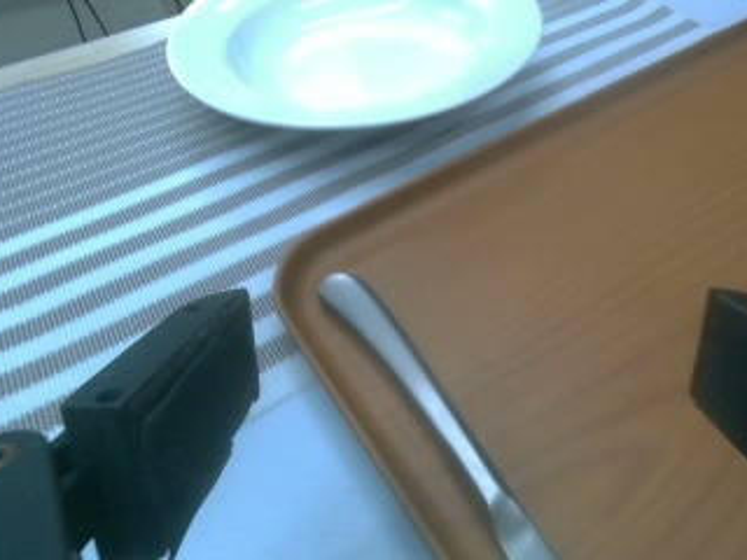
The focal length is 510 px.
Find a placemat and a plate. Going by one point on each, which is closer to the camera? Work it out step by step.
Placemat: at (124, 204), depth ≈ 24.8 cm
Plate: at (313, 64), depth ≈ 31.3 cm
Depths: 24.8 < 31.3
Answer: placemat
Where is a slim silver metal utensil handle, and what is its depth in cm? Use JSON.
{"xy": [348, 297], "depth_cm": 20.1}
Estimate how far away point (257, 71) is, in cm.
29.8
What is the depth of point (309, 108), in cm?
26.3
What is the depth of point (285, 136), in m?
0.279
